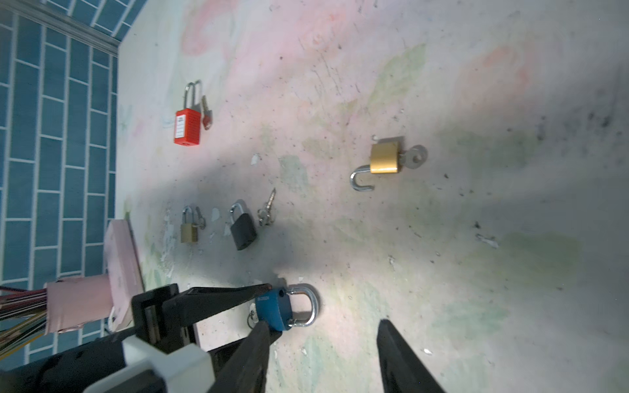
Input: If the black padlock located at (241, 227) tows the brass padlock located at (384, 159) behind it, which way is the pair heading in the image, left or right?
Output: left
Input: A robot must accept the correct claim about distance to the camera. Which does it accept: the red padlock located at (186, 125) is nearer or the brass padlock located at (384, 159) is nearer?
Output: the brass padlock is nearer
Input: Suppose the brass padlock located at (384, 159) was accidentally set down in the red padlock located at (186, 125)'s spot. To return it, should it go left or right in this view?
Output: right
Input: Of the statements the black padlock located at (241, 227) is nearer or the brass padlock located at (384, 159) is nearer, regarding closeness to the lens, which one holds?
Output: the brass padlock is nearer
